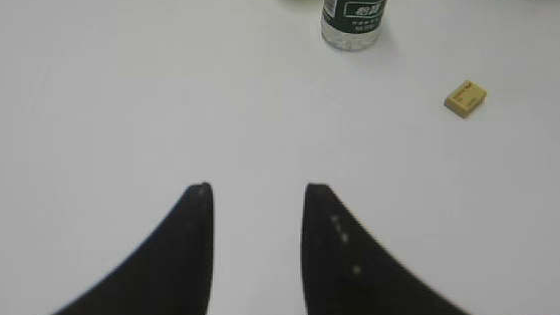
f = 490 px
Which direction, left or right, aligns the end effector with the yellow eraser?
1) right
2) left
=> 1
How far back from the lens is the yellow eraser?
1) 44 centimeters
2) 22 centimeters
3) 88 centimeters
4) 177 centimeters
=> 1
